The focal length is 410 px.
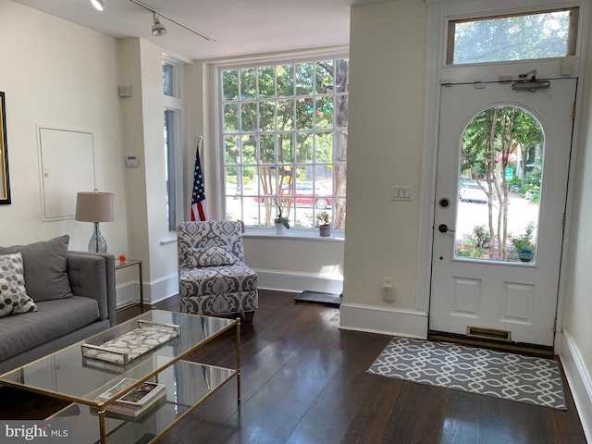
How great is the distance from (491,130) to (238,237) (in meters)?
2.50

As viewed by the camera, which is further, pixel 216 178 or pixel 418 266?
pixel 216 178

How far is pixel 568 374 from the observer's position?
2.72 m

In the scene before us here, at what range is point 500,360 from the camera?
2.99 metres

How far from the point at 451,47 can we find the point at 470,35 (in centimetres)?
15

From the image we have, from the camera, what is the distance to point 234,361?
116 inches

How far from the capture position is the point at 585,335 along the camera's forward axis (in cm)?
243

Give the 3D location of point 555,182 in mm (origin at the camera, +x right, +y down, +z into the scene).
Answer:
(1875, -284, 2992)

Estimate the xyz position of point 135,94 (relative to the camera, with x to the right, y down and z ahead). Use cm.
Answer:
(-161, -127, 414)

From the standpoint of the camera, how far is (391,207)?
3.39 m

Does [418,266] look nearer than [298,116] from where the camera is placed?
Yes

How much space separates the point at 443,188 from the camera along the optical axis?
3.26m

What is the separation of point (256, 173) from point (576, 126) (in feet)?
10.4

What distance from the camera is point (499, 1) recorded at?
9.76 feet

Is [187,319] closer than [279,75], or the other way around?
[187,319]

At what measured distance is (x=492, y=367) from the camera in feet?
9.43

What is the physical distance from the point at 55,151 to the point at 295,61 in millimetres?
2624

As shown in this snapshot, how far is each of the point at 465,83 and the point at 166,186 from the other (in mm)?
3147

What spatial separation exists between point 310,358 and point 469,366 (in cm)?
111

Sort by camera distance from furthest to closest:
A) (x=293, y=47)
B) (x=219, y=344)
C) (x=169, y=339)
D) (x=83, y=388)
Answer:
(x=293, y=47)
(x=219, y=344)
(x=169, y=339)
(x=83, y=388)

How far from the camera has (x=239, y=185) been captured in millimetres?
5047

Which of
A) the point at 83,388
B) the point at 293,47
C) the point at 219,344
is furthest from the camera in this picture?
the point at 293,47

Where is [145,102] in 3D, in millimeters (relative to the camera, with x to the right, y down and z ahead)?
(-1519, -1211, 4184)
